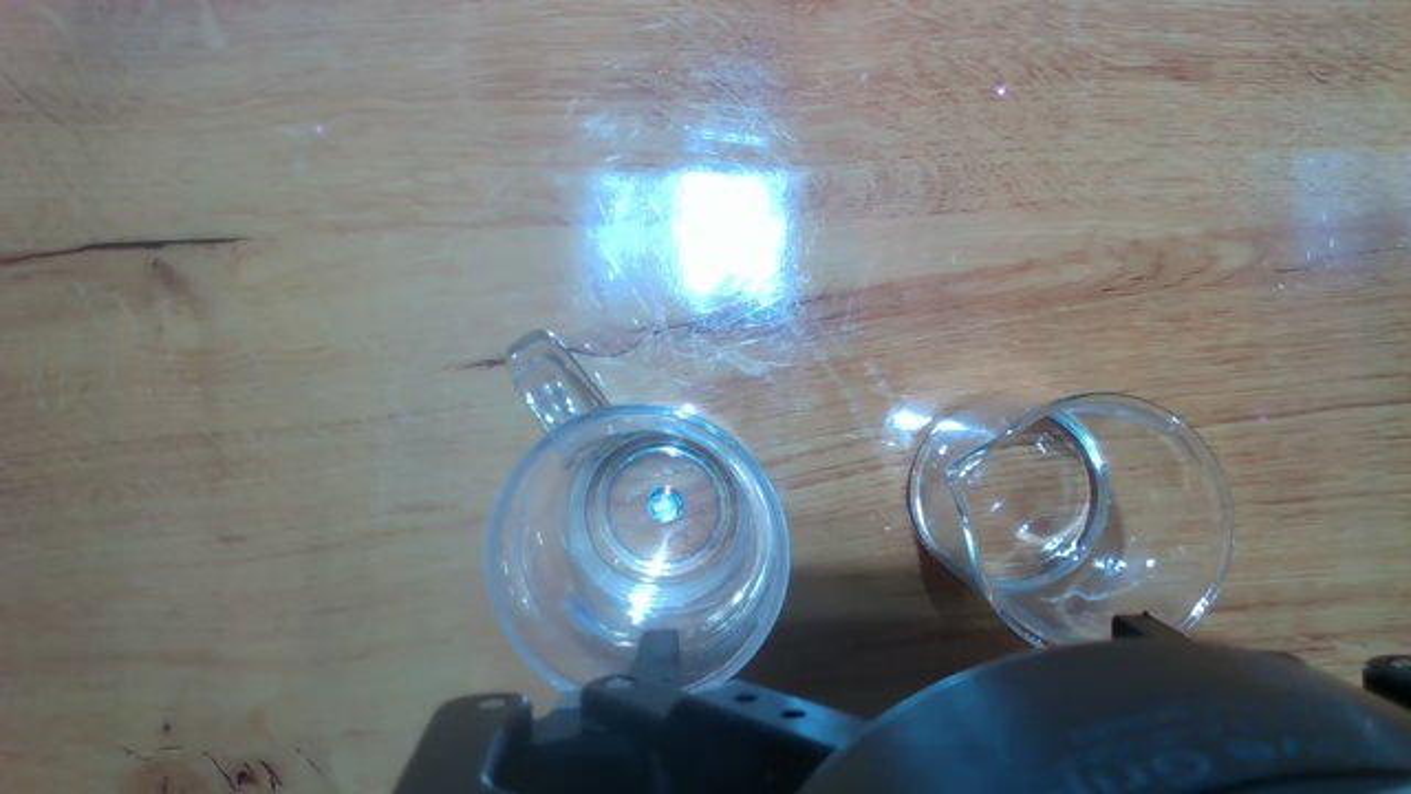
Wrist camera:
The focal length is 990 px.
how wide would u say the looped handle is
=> 27 mm
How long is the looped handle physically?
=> 41 mm
